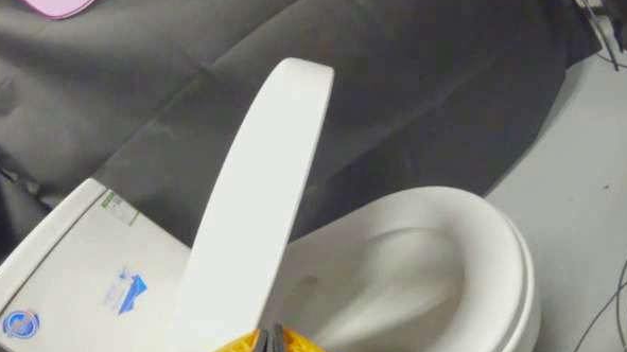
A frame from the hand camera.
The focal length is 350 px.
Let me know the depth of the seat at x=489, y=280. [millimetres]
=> 234 mm
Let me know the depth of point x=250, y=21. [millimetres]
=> 591 mm
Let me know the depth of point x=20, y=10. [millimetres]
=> 482 mm
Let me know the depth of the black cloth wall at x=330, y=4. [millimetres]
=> 593 mm
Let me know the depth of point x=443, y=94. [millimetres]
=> 690 mm
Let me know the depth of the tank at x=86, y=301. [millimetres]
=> 330 mm
